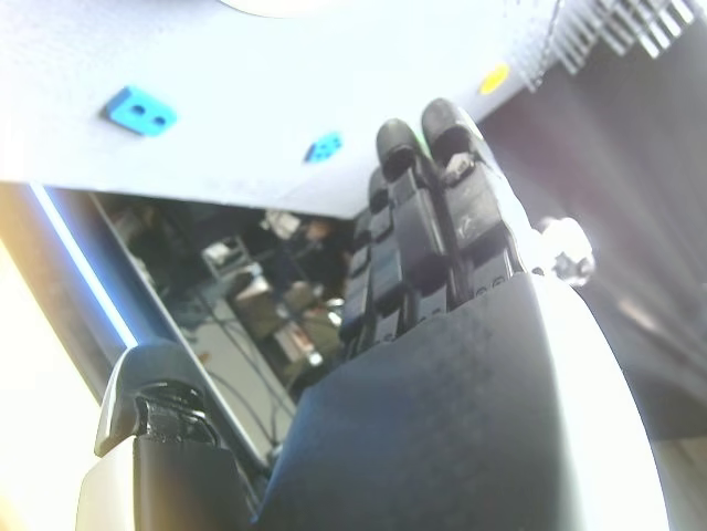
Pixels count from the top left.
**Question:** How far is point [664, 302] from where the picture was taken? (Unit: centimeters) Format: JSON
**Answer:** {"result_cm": 84.4}

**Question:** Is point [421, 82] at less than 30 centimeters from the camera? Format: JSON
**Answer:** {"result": false}

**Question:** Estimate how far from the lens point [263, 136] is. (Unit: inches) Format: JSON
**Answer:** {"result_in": 14.7}

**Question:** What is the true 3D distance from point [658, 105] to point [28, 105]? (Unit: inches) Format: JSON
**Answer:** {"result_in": 37.2}

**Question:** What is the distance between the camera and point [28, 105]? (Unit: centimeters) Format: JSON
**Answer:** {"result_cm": 20.1}

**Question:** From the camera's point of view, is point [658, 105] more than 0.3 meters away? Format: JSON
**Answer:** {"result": true}

